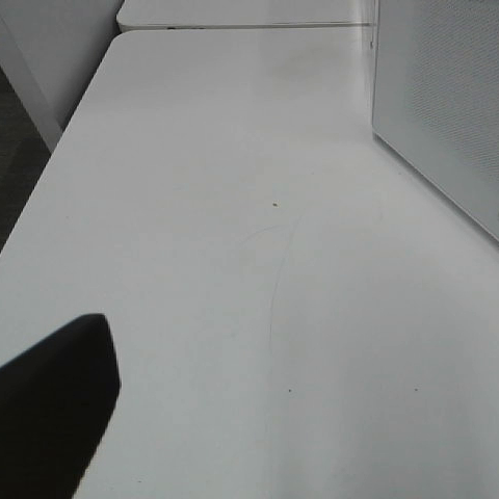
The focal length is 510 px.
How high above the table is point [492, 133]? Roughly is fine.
about 105 mm
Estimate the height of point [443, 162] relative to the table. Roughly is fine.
about 42 mm
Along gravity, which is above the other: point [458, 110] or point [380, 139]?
point [458, 110]
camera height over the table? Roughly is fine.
about 365 mm
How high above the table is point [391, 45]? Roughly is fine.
about 117 mm
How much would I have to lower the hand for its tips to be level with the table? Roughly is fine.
about 252 mm
